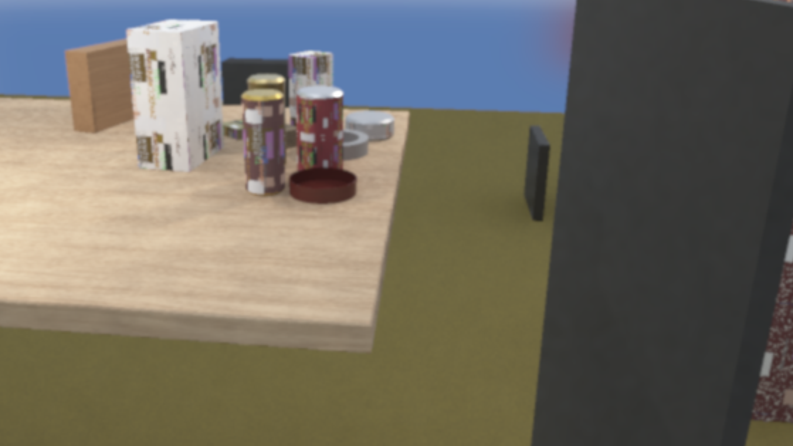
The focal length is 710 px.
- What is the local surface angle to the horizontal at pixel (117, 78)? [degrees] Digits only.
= 90
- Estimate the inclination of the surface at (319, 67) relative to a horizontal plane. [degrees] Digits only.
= 90
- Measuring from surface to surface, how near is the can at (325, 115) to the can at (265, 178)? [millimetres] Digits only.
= 46
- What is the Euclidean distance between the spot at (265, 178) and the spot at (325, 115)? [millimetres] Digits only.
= 124
